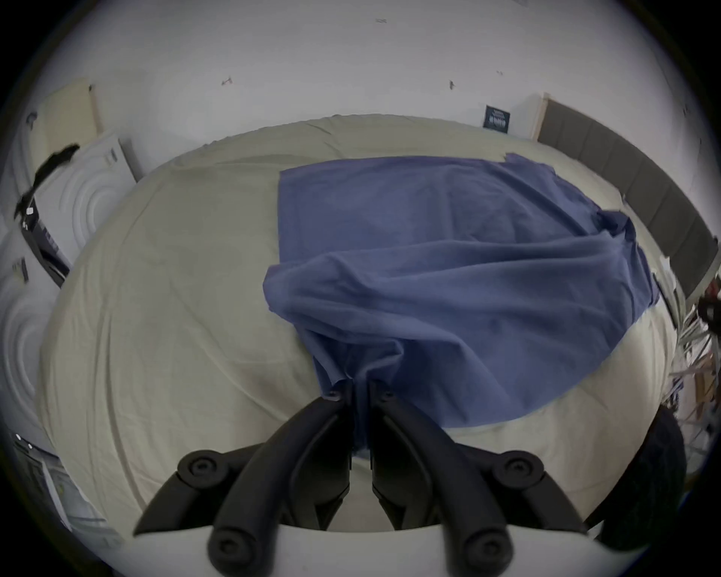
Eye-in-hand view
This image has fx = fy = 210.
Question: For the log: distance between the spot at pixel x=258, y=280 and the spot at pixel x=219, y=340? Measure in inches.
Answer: 2.2 inches

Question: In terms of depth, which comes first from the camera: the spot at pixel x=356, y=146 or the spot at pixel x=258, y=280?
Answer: The spot at pixel x=258, y=280

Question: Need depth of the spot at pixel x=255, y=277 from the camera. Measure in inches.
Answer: 6.1 inches

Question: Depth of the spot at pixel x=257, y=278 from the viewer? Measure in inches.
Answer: 6.1 inches

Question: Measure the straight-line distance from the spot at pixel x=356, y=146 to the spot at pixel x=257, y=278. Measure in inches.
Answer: 12.9 inches

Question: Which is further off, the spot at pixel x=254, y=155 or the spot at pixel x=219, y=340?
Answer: The spot at pixel x=254, y=155

